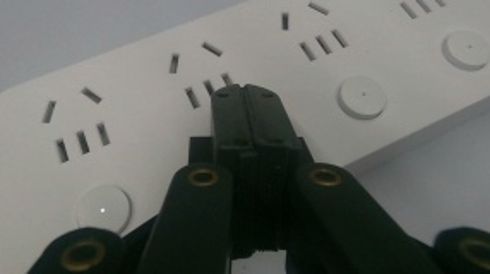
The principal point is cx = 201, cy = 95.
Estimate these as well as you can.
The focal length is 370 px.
**What translation vector, in centimetres, points from the camera to the power strip? Axes: x right, y down, z forward.**
(6.7, -1.8, 12.7)

**Determine the vector, in centimetres, from the camera's origin to the round button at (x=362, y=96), with components along x right, y down, z forward.**
(5.0, 0.0, 11.6)

